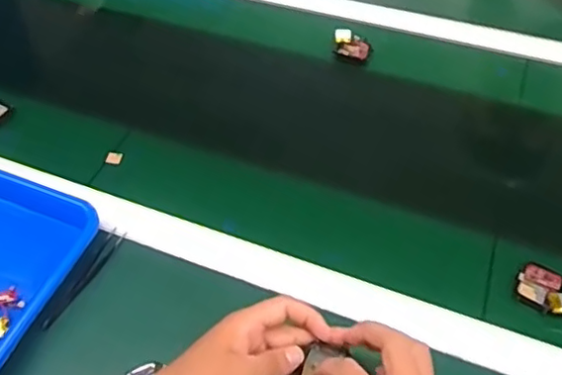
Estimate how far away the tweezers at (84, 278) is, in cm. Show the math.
Edge pixels: (116, 229), (41, 329)
True span across the line of sight ≈ 11.8 cm
Span in pixels = √((116 - 41)² + (329 - 229)²) = 125 px
Focal length ≈ 610 px
Distance = focal length · true span / span in pixels = 610 · 11.8 / 125 = 57.6 cm
